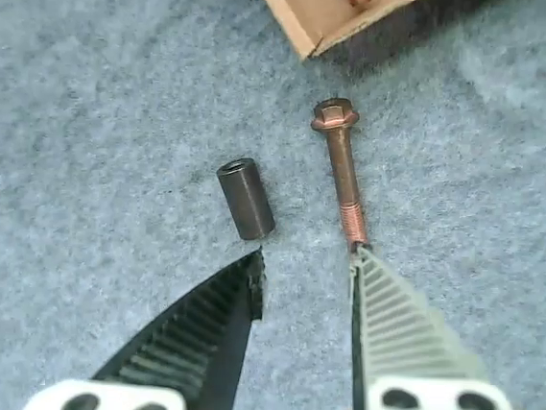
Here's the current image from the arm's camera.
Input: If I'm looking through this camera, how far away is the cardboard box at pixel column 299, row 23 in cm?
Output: About 14.0 cm
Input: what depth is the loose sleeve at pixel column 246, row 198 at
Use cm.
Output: About 18.8 cm
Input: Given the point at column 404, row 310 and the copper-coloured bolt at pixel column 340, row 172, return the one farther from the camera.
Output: The copper-coloured bolt at pixel column 340, row 172
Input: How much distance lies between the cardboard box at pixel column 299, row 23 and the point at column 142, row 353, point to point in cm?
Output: About 10.9 cm
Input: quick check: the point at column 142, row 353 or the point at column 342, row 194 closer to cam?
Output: The point at column 142, row 353
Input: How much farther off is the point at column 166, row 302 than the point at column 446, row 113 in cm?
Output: About 4.8 cm
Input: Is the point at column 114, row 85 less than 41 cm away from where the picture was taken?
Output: Yes
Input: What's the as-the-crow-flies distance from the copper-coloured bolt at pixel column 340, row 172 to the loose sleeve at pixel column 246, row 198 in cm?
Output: About 4.2 cm
